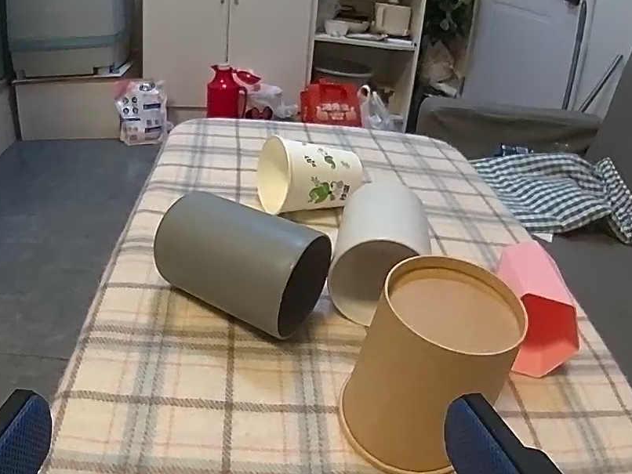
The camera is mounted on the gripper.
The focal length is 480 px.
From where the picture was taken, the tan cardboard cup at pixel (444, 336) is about 20.0 centimeters away.
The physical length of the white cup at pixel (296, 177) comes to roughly 10.1 centimeters.
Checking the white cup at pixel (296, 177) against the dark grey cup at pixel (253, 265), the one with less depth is the dark grey cup.
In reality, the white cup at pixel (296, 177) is 5.8 centimeters wide.
